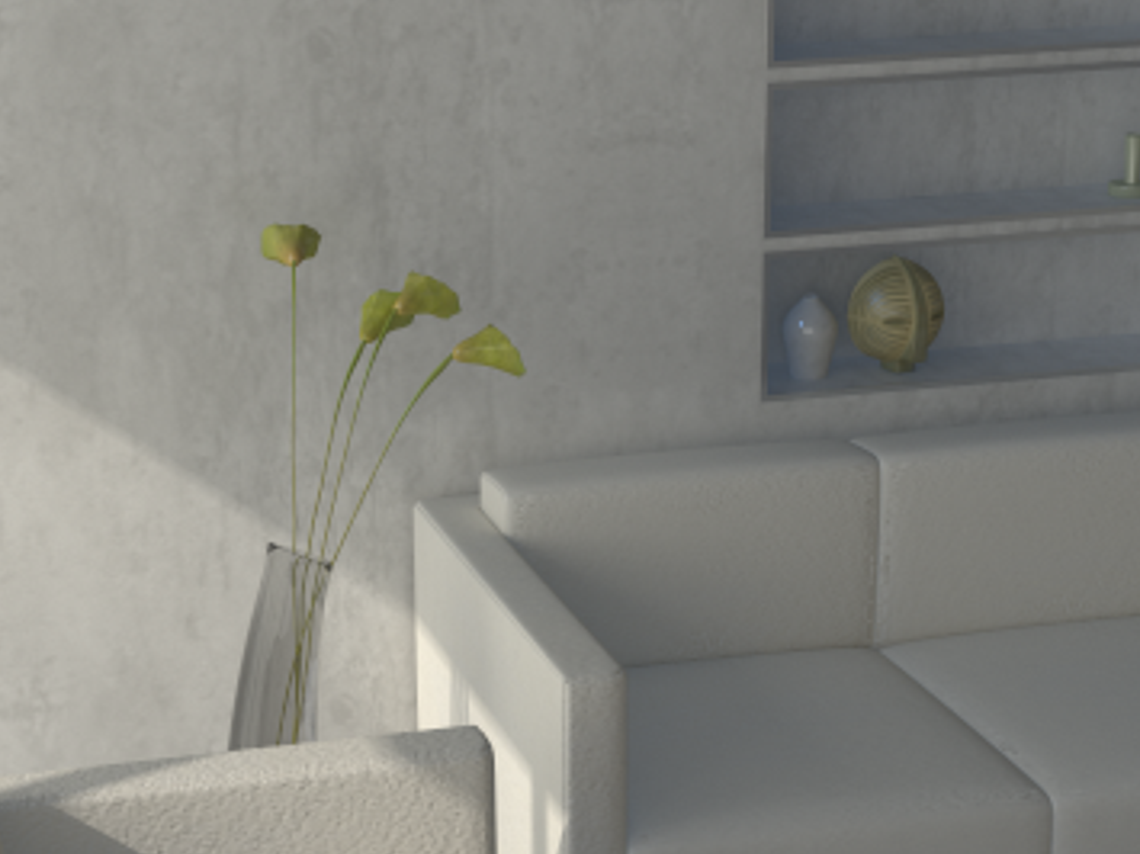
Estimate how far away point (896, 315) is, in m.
4.39
